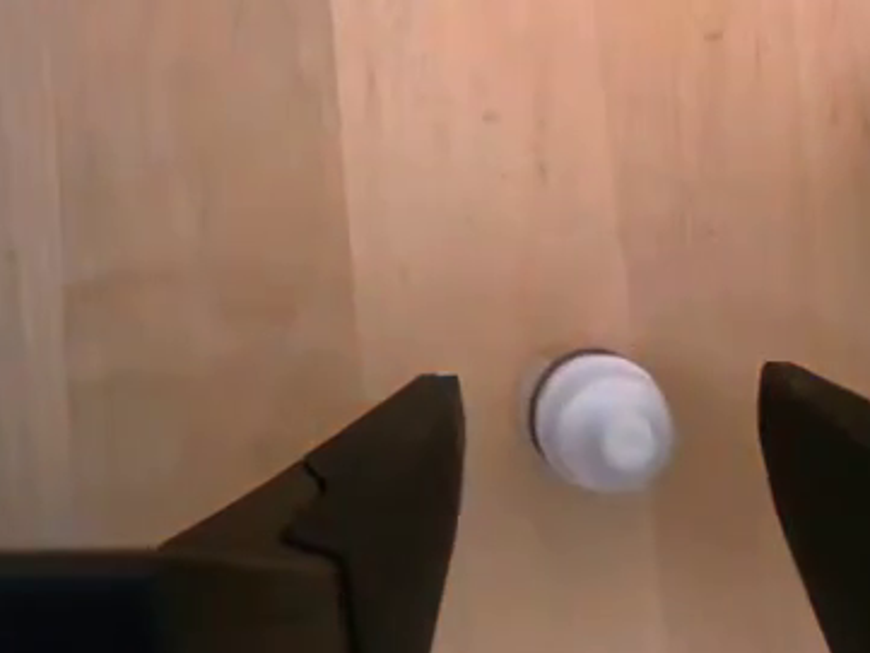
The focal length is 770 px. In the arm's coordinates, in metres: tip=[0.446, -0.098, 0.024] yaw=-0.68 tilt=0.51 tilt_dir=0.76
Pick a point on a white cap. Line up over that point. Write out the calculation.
White cap: at (603, 420)
Going straight down, the gripper lands at: (618, 390)
Offset right in the picture ≈ -0.003 m
Offset up in the picture ≈ -0.004 m
Picture right, in the arm's axes = (cos(yaw), sin(yaw)) = (cos(-0.68), sin(-0.68)) = (0.778, -0.629)
Picture up, in the arm's axes = (-sin(yaw), cos(yaw)) = (0.629, 0.778)
Move = offset right × picture right + offset up × picture up = -0.003 × (0.778, -0.629) + (-0.004) × (0.629, 0.778) = (-0.005, -0.001) m
Target = tip + move = (0.446, -0.098) + (-0.005, -0.001) = (0.441, -0.099) m
Length of the move = √((-0.005)² + (-0.001)²) = 0.005 m
Lined up before the move (within 0.02 m)? 0.005 < 0.02, so yes
